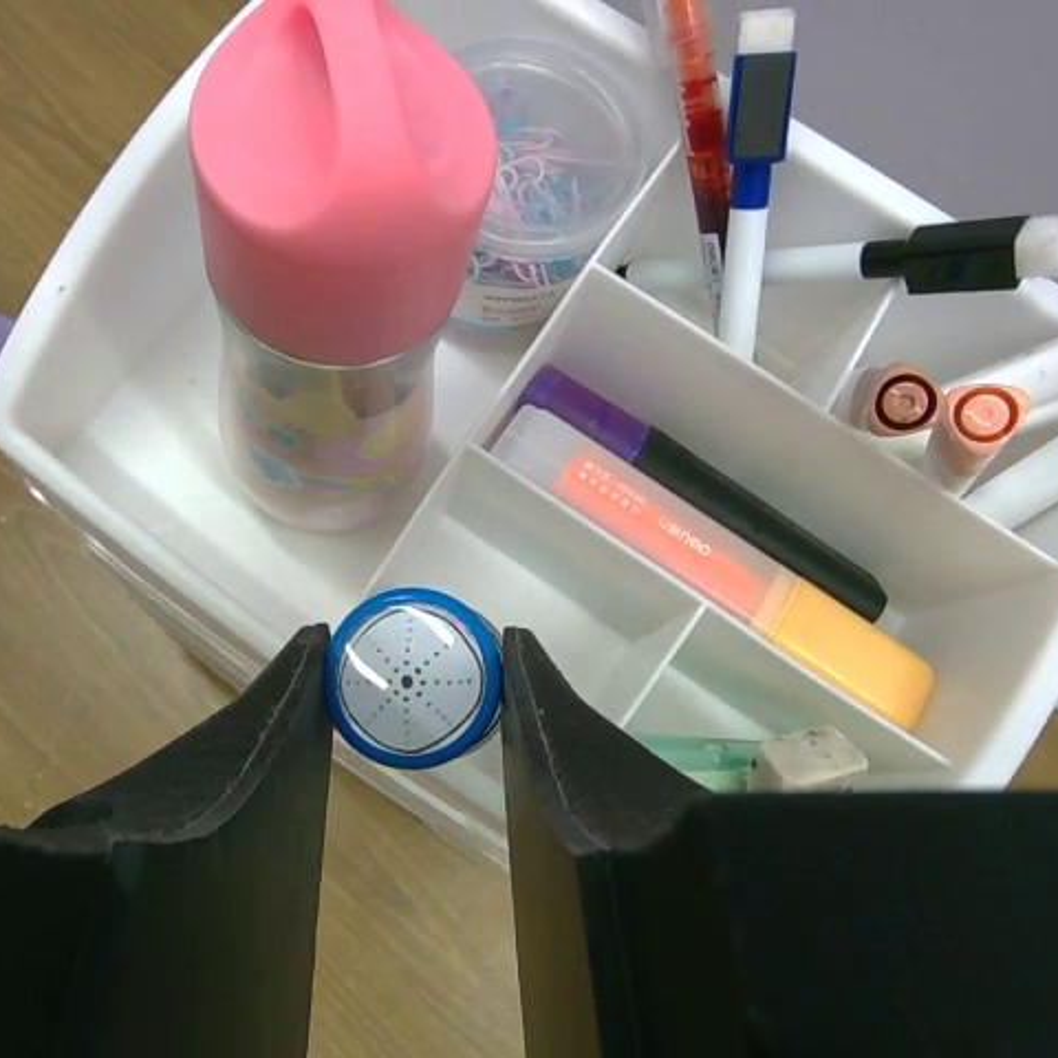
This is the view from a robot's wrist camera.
how long is the orange highlighter
I need it in cm.
11.5
Report the depth value at the orange highlighter. I need it in cm.
20.0
If you measured straight from the orange highlighter seen at [783, 607] to the white organiser seen at [102, 391] with a ruler, what would you get? I need it in cm.
17.5
